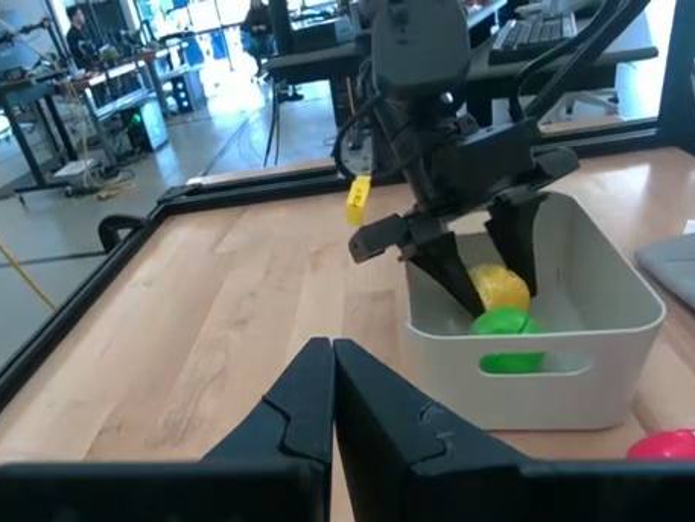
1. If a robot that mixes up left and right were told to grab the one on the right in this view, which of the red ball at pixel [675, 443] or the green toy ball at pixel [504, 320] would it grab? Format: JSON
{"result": "the green toy ball"}
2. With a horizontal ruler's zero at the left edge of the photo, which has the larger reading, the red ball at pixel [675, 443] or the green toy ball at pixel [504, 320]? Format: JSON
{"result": "the red ball"}
